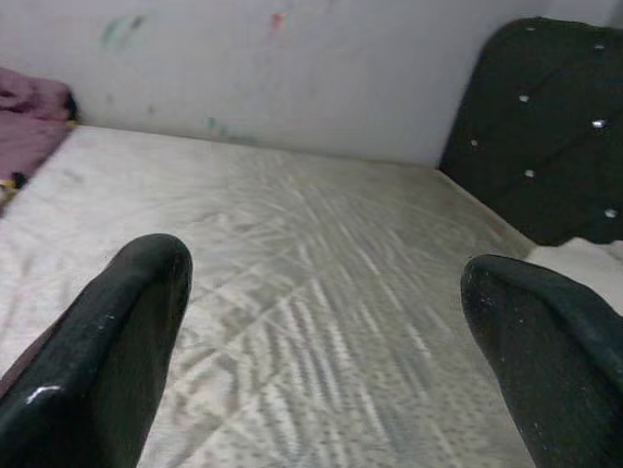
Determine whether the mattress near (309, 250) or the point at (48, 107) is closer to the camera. The mattress near (309, 250)
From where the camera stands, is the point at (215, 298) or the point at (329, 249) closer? The point at (215, 298)
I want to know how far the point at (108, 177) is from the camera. 1.032 m
